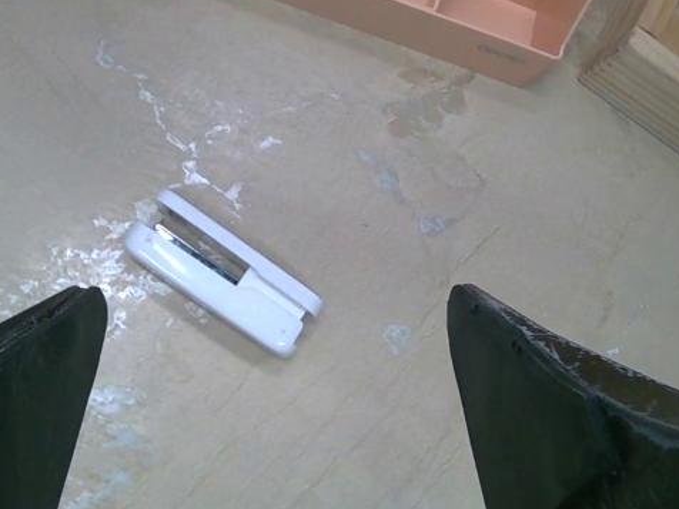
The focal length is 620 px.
The forward offset of the white stapler at (227,277) from the gripper's fingertips along the tool axis is 0.10 m.
For alignment with the white stapler at (227,277), the direction of travel is left.
